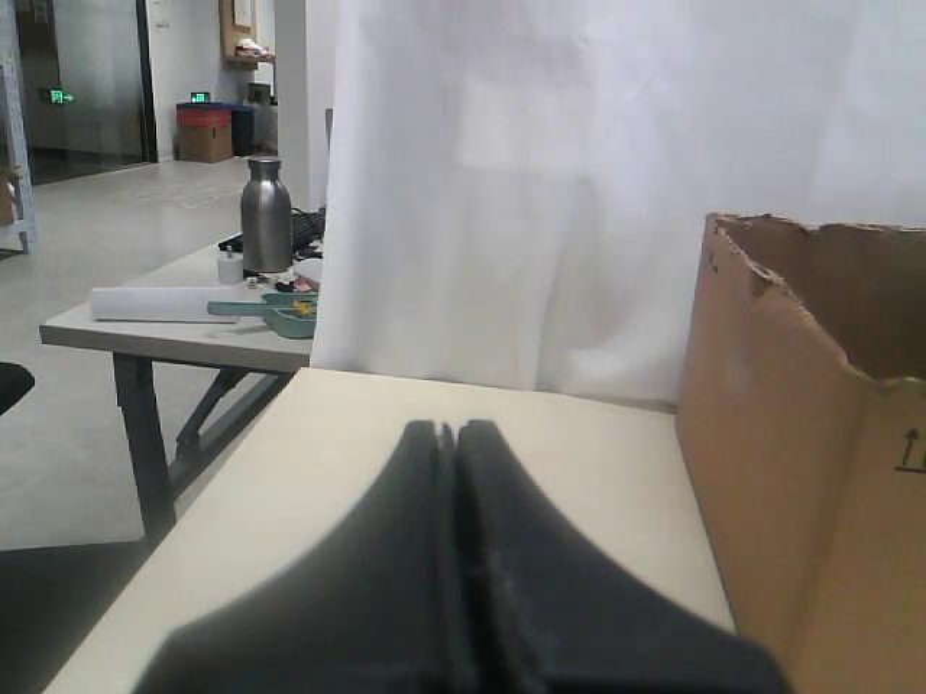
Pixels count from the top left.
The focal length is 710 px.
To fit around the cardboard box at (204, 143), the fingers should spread 0.28 meters.
